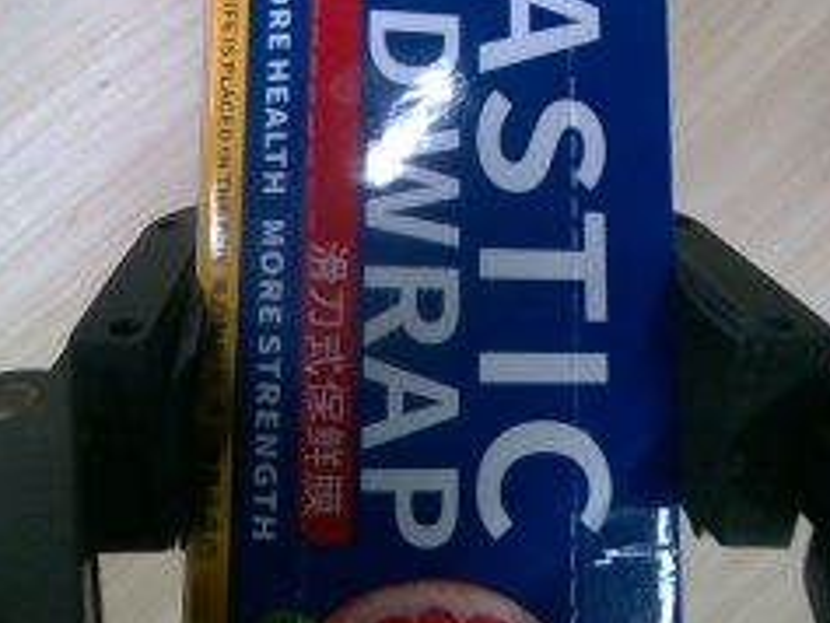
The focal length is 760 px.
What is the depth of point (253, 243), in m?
0.08
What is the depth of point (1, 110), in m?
0.20
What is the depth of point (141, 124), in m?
0.20
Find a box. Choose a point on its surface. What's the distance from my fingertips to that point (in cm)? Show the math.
Where the fingertips would meet: at (408, 261), depth ≈ 11.4 cm
Box: at (439, 204), depth ≈ 8.5 cm
Forward = object depth − fingertip depth = 8.5 − 11.4 = -2.9 cm
Right of the fingertips ≈ 0.1 cm
Down from the fingertips ≈ -0.8 cm
Straight-line distance = √(forward² + right² + down²) = √((-2.9)² + 0.1² + (-0.8)²) = 3.0 cm
